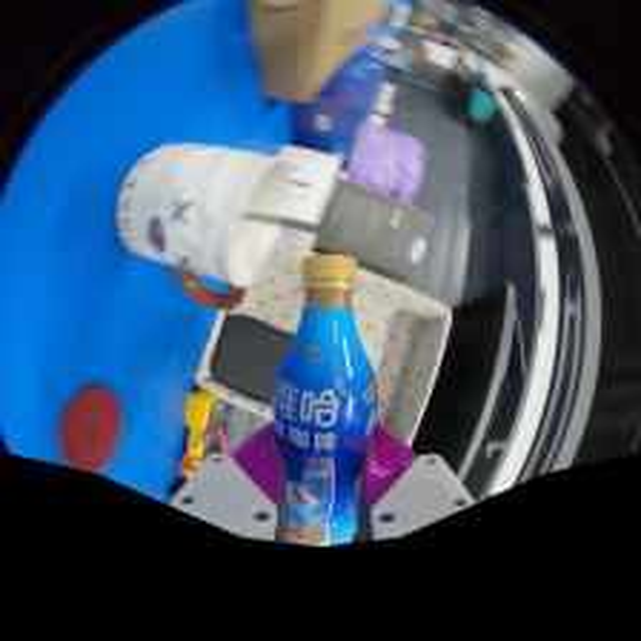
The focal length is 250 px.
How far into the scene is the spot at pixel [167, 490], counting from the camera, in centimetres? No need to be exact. I'd say 27 centimetres.
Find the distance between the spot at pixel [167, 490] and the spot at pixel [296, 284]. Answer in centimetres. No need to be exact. It's about 44 centimetres.
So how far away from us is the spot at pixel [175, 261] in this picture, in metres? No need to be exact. It's roughly 0.12 metres from the lens.
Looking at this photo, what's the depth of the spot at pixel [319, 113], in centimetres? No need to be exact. 26 centimetres.
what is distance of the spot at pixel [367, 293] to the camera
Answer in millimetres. Roughly 424 millimetres from the viewpoint.
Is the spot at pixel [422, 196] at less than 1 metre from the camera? yes
